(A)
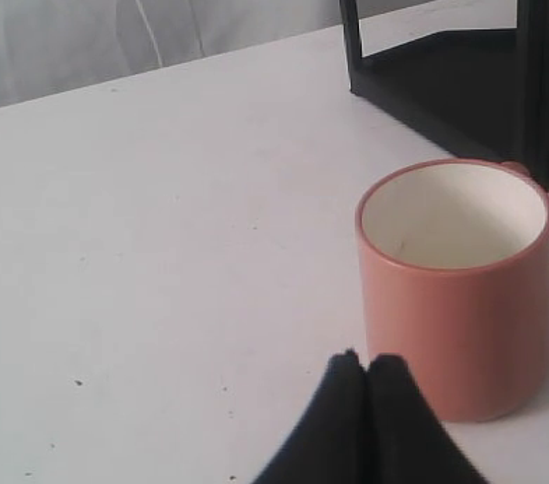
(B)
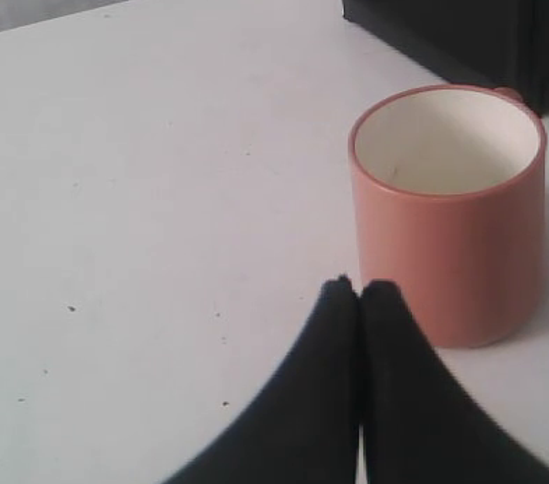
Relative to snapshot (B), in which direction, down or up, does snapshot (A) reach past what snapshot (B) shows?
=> up
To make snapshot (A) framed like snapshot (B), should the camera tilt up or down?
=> down
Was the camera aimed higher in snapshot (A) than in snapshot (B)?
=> yes
